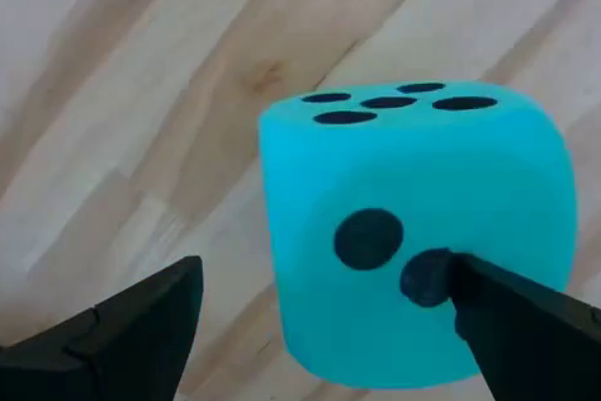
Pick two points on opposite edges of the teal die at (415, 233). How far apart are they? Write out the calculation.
Real size ≈ 7.7 cm
Edges: (272, 249), (575, 216)
Size in the image = √((575 - 272)² + (249 - 216)²) = 305 px
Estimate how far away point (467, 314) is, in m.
0.098
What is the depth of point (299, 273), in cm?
10.1
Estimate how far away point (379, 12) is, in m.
0.152
